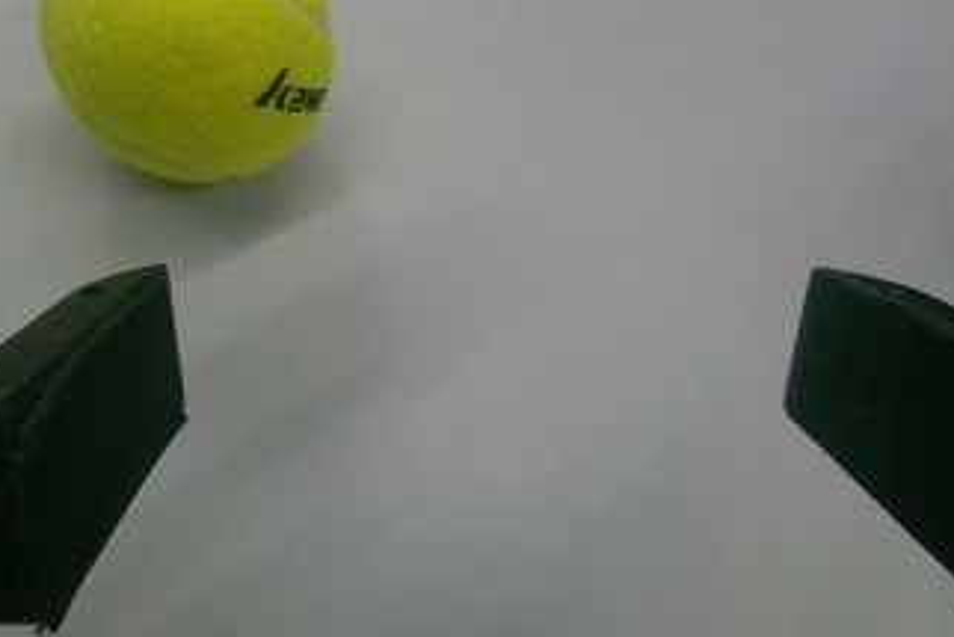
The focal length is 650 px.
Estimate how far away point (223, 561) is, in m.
0.138
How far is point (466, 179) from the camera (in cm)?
20.1
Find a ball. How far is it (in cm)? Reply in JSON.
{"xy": [185, 48], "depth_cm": 12.7}
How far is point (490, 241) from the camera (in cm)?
19.3
